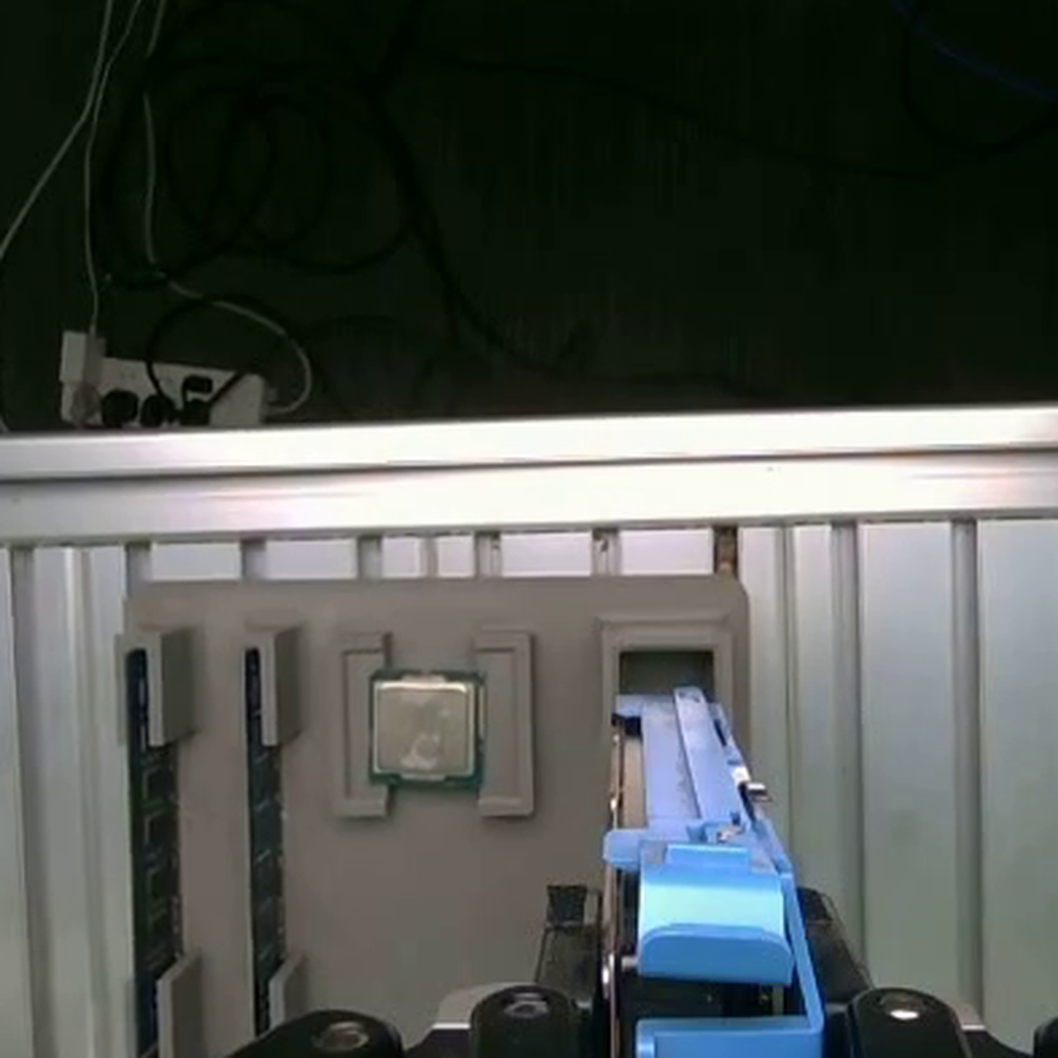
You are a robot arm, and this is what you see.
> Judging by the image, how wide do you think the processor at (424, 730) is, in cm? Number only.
3.5
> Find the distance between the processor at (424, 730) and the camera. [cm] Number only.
33.9
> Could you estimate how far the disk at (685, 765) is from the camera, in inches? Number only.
7.8
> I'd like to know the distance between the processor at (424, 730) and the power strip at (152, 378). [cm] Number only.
98.9
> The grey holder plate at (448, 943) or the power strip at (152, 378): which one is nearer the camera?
grey holder plate
